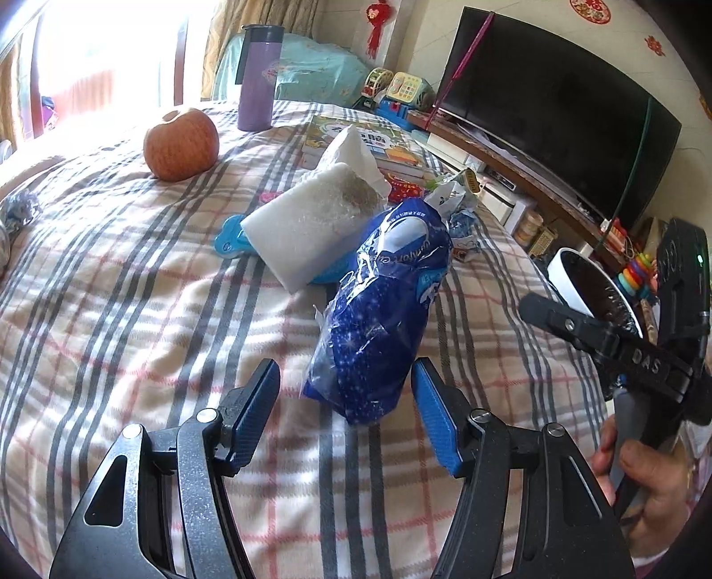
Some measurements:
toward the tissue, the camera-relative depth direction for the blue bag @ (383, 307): farther
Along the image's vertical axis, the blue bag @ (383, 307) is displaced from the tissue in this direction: down.
